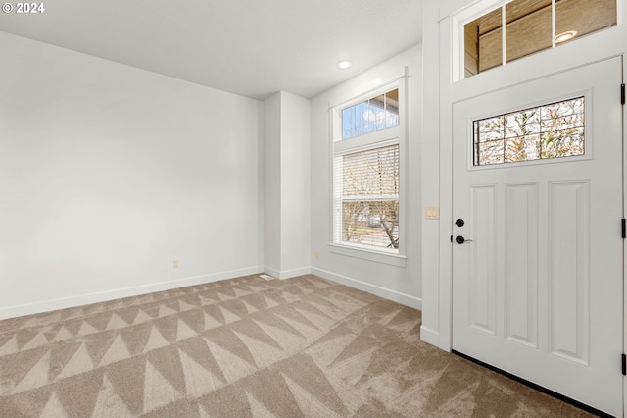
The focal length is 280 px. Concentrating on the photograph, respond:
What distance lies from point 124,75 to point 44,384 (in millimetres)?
3497

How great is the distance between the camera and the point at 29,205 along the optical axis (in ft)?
10.3

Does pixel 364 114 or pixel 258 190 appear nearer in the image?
pixel 364 114

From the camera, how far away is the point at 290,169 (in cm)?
468

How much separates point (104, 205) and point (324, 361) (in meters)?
3.29

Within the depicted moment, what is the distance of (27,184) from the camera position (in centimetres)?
311

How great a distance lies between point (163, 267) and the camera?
4016 millimetres

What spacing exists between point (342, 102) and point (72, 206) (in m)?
3.80

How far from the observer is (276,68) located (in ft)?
12.5

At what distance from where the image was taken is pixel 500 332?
2066 mm

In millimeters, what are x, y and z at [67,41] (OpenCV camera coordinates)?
(-2775, -1881, 3168)

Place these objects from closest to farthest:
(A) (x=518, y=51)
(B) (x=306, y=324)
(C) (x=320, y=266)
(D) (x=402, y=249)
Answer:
(A) (x=518, y=51)
(B) (x=306, y=324)
(D) (x=402, y=249)
(C) (x=320, y=266)

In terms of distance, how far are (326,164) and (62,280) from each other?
377 cm

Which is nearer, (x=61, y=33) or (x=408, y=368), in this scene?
(x=408, y=368)

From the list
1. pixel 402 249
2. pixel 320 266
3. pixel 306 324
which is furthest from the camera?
pixel 320 266

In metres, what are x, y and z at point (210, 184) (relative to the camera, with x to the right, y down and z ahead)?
(-1.63, -0.38, 4.43)

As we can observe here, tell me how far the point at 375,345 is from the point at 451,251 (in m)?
1.04

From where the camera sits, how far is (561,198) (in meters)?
1.80

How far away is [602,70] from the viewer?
5.43 feet

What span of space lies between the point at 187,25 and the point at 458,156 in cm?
293

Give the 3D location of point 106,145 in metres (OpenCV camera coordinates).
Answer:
(-2.63, -0.80, 3.57)

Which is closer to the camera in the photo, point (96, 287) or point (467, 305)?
point (467, 305)

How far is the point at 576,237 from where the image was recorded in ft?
5.72
